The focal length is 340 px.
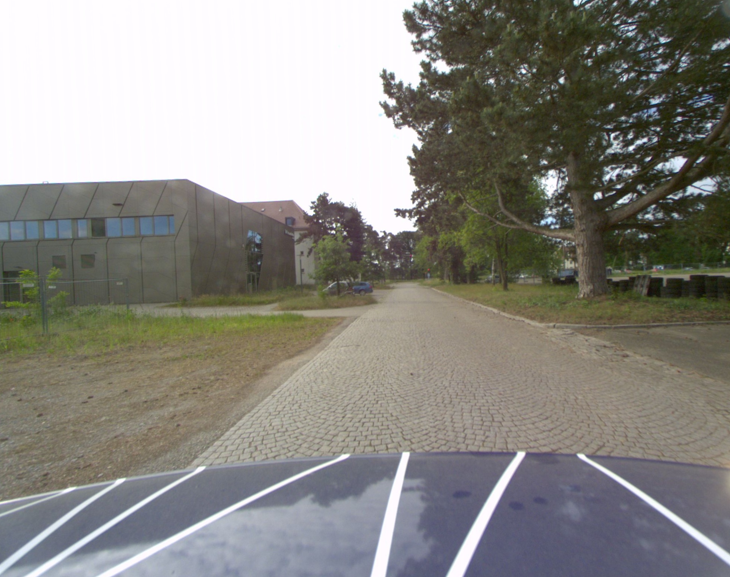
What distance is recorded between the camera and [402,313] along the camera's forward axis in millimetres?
15831

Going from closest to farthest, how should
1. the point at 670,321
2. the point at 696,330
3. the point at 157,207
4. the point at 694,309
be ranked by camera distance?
the point at 696,330
the point at 670,321
the point at 694,309
the point at 157,207

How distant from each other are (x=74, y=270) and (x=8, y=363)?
2623cm

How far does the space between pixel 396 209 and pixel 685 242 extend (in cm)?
3248

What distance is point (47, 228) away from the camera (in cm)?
3126

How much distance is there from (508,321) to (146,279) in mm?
28875

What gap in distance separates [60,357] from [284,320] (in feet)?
21.6

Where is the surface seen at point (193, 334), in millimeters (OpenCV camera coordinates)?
(-5204, 1437, 11427)

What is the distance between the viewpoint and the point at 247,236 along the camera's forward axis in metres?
39.4

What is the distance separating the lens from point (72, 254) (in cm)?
3050

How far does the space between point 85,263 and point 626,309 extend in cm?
3686

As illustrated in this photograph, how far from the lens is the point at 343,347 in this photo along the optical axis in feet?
28.7

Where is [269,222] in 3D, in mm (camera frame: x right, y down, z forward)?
(-11896, -8508, 45861)

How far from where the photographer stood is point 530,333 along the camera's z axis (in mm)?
9383

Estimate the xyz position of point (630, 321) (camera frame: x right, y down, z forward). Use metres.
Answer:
(7.39, 0.94, 8.63)

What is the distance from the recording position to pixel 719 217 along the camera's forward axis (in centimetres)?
697

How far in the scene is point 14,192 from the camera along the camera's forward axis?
30.9 meters

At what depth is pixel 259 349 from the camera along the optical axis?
9.27m

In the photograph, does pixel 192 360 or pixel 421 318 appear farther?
pixel 421 318

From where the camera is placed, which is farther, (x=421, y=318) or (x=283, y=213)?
(x=283, y=213)

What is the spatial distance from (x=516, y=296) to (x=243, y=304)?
1806 cm

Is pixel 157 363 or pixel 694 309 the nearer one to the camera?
pixel 157 363

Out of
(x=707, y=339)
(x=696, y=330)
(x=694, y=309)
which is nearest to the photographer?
(x=707, y=339)
